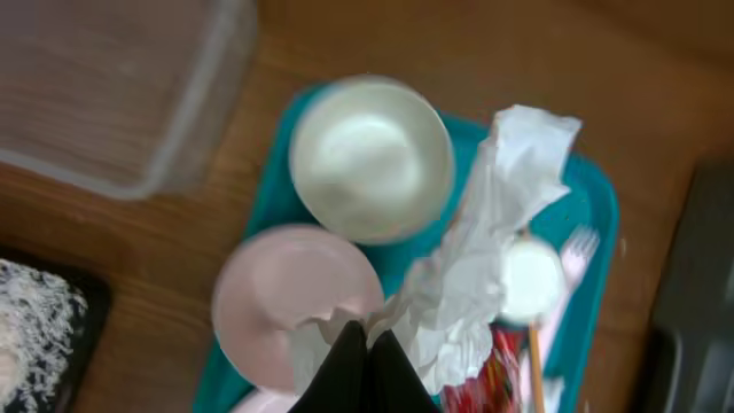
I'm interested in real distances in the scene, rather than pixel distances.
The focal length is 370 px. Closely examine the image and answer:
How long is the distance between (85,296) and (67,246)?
45 mm

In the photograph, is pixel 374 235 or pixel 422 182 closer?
pixel 374 235

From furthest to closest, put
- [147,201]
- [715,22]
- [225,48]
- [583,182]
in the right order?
1. [715,22]
2. [583,182]
3. [147,201]
4. [225,48]

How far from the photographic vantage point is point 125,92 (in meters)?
0.306

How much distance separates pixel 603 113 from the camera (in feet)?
1.142

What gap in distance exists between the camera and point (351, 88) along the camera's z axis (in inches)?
10.80

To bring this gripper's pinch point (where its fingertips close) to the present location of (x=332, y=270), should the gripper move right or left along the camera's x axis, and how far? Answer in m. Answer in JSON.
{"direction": "left", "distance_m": 0.028}

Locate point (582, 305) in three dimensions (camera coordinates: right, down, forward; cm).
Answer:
(18.7, 8.6, 32.4)

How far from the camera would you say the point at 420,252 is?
0.321 meters

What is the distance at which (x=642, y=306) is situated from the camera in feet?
1.126

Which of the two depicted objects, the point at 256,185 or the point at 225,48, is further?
the point at 256,185

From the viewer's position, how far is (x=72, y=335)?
0.289 m

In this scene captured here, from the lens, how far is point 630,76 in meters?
0.353

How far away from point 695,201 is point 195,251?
0.449 metres

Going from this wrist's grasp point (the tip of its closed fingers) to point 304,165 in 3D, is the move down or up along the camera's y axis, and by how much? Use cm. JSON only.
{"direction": "up", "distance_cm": 6.4}

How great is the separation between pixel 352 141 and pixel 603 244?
0.237 meters

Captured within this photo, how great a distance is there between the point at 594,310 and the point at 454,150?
18.3 centimetres

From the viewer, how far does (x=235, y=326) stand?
274 millimetres

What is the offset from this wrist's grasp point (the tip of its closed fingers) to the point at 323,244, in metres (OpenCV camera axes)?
(-0.032, -0.006, 0.185)

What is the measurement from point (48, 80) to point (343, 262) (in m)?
0.283

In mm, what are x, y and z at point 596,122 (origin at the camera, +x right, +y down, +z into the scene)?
(215, -80, 347)

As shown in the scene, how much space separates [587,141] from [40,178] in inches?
18.60

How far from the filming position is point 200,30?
0.315m

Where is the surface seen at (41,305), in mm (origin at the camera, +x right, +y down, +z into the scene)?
(-255, 77, 289)

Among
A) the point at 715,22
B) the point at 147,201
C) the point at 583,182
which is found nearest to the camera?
the point at 147,201

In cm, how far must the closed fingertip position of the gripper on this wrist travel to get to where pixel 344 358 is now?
2.4

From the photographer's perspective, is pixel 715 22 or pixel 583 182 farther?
pixel 715 22
